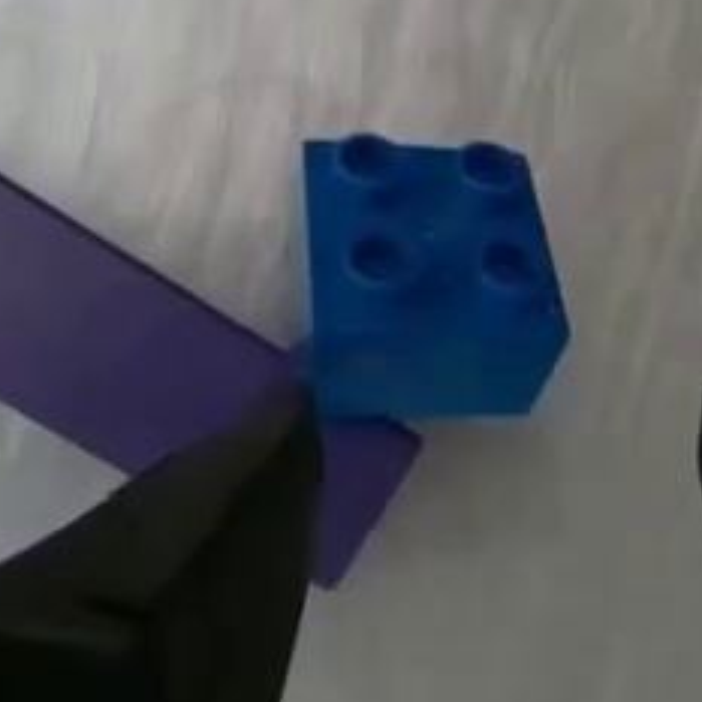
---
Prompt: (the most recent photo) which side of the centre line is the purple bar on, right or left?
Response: Left

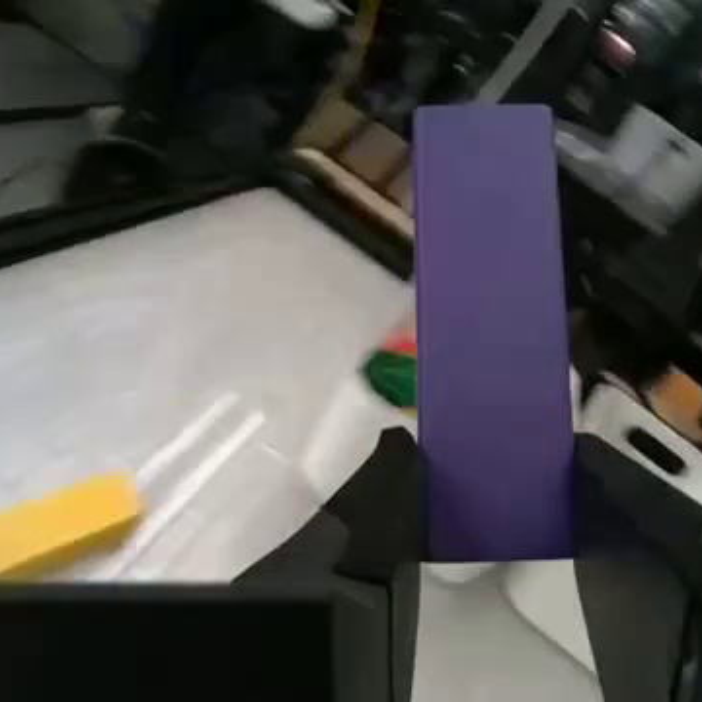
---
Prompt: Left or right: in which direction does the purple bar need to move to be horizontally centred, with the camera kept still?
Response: Left

